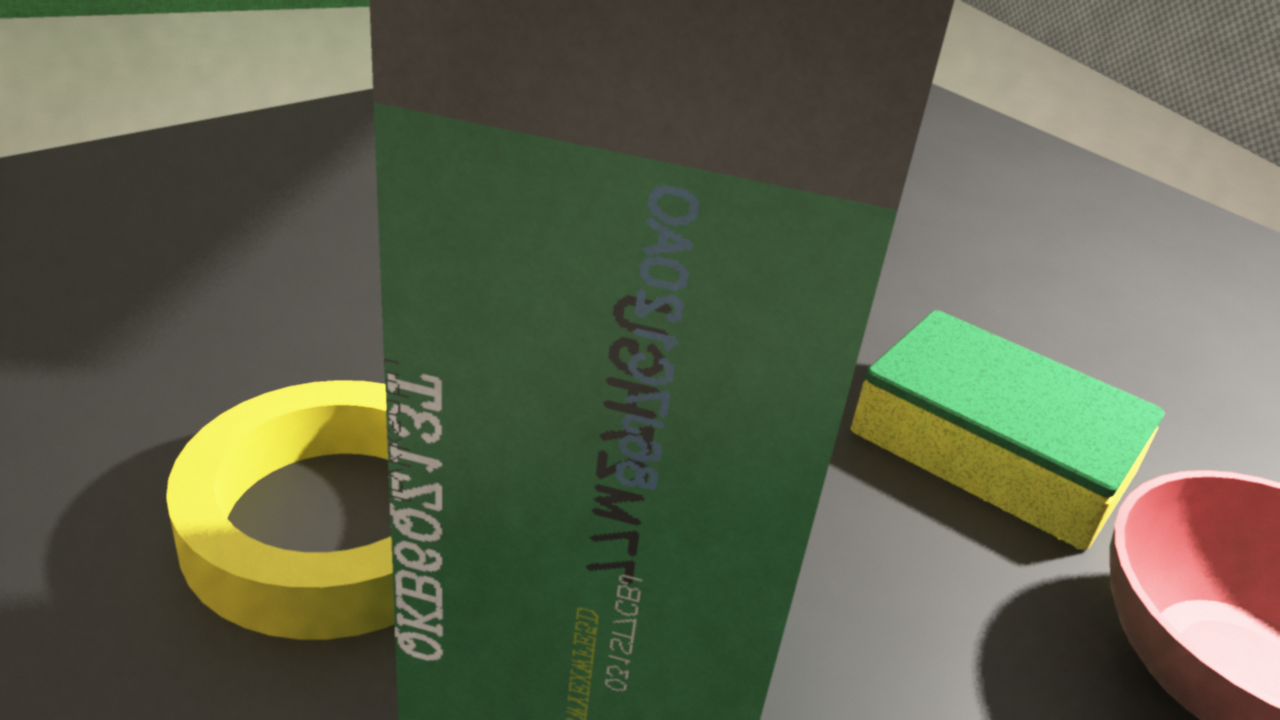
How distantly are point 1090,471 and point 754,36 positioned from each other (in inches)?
13.70

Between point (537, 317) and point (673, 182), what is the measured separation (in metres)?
0.02

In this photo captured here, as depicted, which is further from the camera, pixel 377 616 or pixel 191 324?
pixel 191 324

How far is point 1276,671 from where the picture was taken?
0.37 meters

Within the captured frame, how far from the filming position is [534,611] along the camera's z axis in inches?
5.81

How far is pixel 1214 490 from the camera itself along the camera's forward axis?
15.41 inches

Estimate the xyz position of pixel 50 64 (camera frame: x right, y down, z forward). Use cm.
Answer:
(-156.3, -78.4, 286.3)

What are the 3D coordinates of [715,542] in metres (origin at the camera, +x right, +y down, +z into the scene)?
(0.009, 0.022, 0.132)

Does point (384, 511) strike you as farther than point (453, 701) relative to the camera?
Yes

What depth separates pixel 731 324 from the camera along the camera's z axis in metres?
0.12

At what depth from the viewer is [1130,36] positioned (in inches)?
140.85

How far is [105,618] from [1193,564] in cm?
37.6

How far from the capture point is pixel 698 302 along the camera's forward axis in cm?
11.4

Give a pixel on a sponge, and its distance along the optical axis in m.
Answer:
(1007, 425), 0.418 m

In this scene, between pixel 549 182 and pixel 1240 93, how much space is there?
3716mm

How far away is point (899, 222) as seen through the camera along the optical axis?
0.63m

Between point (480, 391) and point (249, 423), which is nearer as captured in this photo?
point (480, 391)

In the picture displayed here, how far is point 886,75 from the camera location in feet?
0.32
